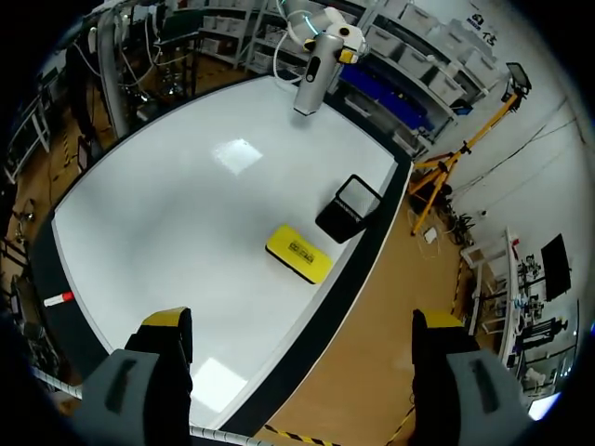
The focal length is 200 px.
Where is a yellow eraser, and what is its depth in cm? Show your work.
Position in the image: (292, 250)
Endpoints: (274, 235), (326, 274)
Size in pixels = sqrt((326 - 274)^2 + (274 - 235)^2) = 65 px
Actual size ≈ 10.7 cm
Distance = focal length * actual size / size in pixels = 200 * 10.7 / 65 = 32.9 cm
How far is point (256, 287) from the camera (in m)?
0.29
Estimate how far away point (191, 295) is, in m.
0.26
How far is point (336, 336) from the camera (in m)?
1.05
